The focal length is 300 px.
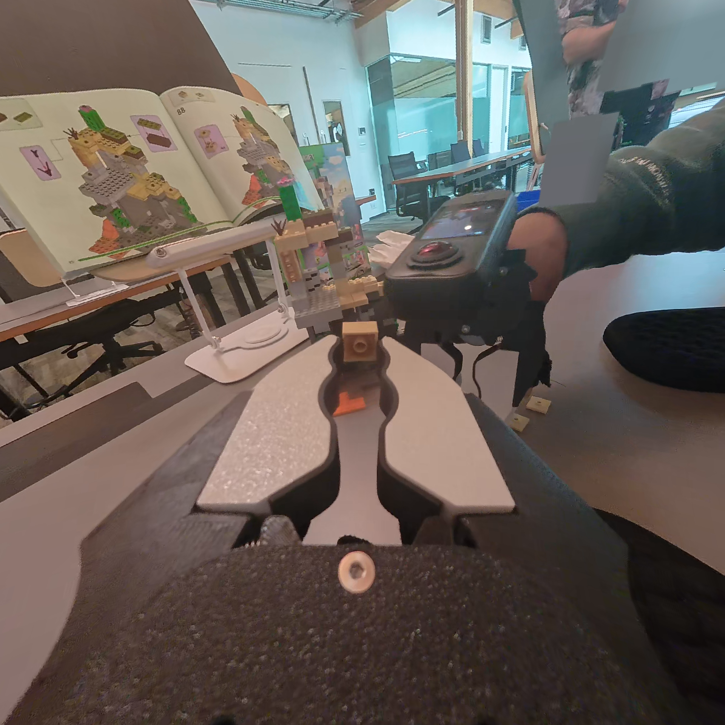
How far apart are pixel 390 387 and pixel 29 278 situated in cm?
184.9

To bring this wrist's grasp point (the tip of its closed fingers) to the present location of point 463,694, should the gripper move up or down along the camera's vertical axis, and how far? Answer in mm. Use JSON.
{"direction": "down", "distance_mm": 51}

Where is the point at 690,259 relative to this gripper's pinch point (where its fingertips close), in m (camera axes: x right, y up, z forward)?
(0.506, 0.148, 0.324)

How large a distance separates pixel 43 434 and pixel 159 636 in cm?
52.3

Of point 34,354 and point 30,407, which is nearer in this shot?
point 34,354

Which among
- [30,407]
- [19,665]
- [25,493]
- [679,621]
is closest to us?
[679,621]

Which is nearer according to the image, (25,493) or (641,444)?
(641,444)

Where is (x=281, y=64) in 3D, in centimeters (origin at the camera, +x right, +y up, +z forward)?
(-116.2, 427.2, 436.5)

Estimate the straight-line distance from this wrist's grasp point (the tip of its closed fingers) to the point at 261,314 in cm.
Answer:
53.1

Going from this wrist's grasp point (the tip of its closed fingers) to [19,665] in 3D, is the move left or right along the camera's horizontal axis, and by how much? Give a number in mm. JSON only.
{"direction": "left", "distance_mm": 203}

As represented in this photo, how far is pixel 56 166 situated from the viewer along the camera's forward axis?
1.042ft

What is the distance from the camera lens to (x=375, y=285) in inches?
13.77

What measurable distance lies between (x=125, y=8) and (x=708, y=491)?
2.478ft

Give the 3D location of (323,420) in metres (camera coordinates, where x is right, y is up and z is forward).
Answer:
(-0.011, -0.016, 0.083)

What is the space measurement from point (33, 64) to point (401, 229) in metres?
4.65

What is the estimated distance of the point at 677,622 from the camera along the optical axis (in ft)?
0.43

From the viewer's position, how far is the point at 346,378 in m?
0.36

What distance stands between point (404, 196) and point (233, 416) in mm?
4046

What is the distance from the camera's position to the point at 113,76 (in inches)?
14.14

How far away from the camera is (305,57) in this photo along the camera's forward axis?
457.2cm

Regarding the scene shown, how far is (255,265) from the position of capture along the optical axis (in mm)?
2424

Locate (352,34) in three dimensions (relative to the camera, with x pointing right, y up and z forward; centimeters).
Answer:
(-15.8, 537.5, 499.1)

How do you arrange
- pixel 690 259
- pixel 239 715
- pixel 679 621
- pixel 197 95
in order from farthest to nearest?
pixel 690 259 → pixel 197 95 → pixel 679 621 → pixel 239 715

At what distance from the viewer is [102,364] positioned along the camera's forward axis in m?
2.04

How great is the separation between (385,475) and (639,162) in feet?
0.98

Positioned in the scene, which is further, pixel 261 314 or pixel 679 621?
pixel 261 314

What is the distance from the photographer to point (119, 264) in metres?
0.35
